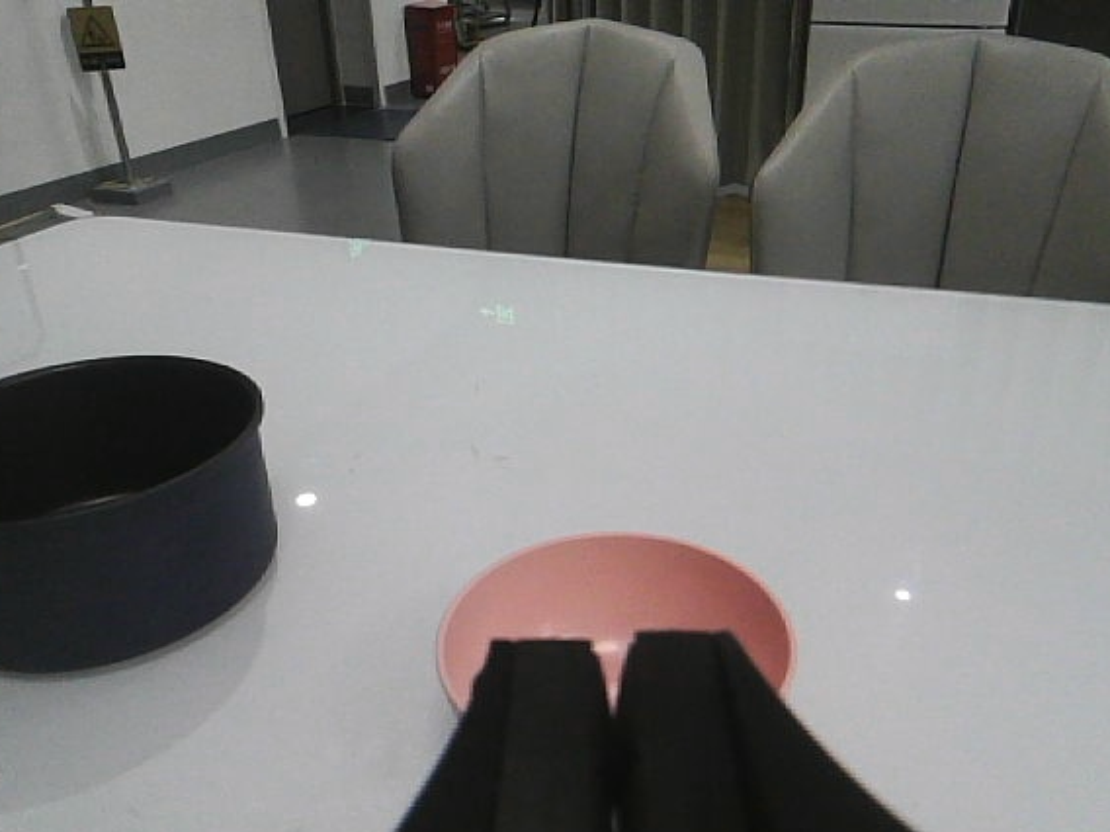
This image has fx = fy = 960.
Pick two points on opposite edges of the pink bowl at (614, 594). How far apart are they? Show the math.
Actual size ~ 13.9 cm
Edge pixels: (439, 625), (785, 611)
Size in pixels = sqrt((785 - 439)**2 + (625 - 611)**2) = 346 px
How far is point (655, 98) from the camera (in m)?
1.324
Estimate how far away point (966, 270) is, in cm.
124.7
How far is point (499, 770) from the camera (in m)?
0.092
